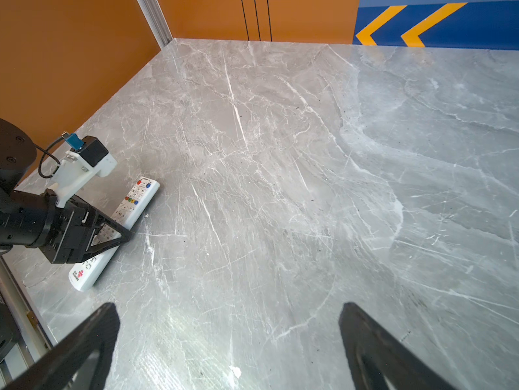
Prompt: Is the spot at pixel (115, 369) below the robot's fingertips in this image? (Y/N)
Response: Y

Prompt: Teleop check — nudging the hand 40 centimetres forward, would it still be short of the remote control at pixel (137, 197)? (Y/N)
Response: N

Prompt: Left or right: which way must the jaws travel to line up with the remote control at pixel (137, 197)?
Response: left

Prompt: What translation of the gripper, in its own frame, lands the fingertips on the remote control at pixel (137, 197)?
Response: left: 15.7 centimetres / down: 9.4 centimetres / forward: 26.8 centimetres

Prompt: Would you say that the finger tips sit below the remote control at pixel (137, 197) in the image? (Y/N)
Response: Y

